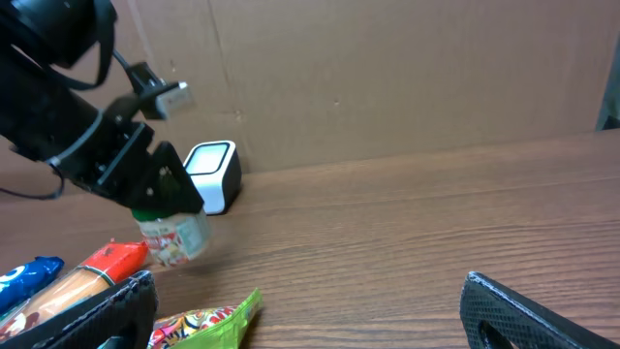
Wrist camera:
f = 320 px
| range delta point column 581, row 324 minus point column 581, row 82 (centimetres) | -28.8 |
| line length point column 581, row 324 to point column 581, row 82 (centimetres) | 47.7 |
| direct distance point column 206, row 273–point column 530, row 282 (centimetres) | 35.4 |
